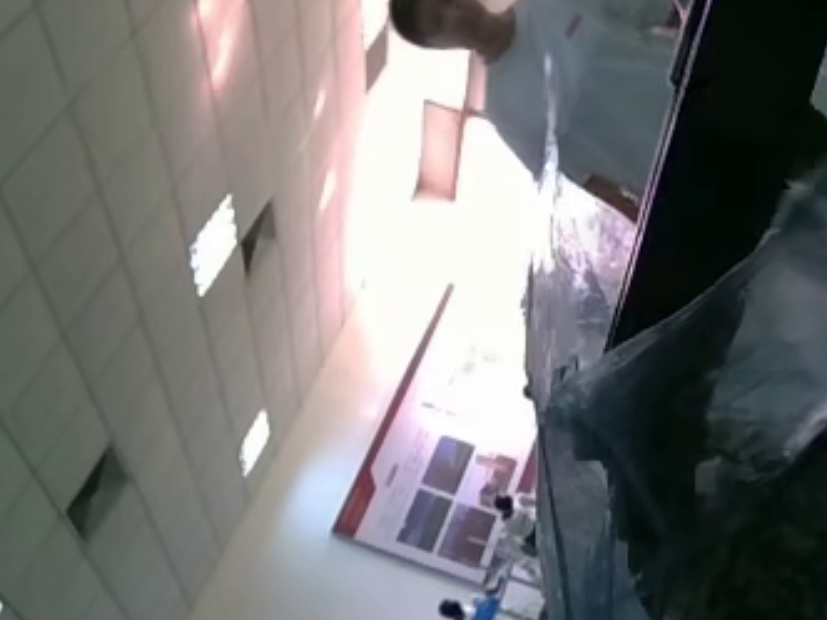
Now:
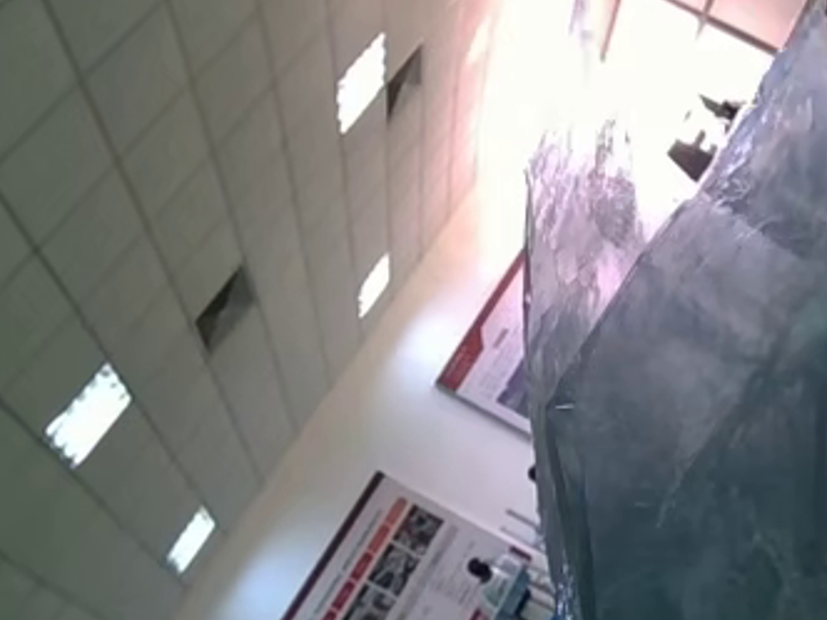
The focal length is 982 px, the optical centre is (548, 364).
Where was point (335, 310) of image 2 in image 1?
[216, 474]
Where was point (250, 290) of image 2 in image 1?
[122, 469]
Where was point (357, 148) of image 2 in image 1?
[218, 309]
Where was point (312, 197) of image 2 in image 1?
[177, 365]
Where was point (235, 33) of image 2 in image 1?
[75, 215]
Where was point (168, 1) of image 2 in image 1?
out of view
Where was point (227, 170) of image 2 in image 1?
[83, 352]
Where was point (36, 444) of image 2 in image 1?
out of view
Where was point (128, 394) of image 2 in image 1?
out of view
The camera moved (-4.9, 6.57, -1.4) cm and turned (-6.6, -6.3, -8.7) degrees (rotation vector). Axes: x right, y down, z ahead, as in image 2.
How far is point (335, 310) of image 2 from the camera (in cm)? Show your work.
Match in image 1: (216, 474)
Lens distortion: small
Corrected for the turn = (216, 474) rotated by (6.6, 6.3, 8.7) degrees = (329, 317)
Shift in y = 317 - 310 = 7 px, too small to triangulate
Depth ~ 810.7 cm
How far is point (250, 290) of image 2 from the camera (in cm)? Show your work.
Match in image 1: (122, 469)
Lens distortion: small
Corrected for the turn = (122, 469) rotated by (6.6, 6.3, 8.7) degrees = (243, 299)
Shift in y = 299 - 290 = 9 px, too small to triangulate
Depth ~ 655.3 cm
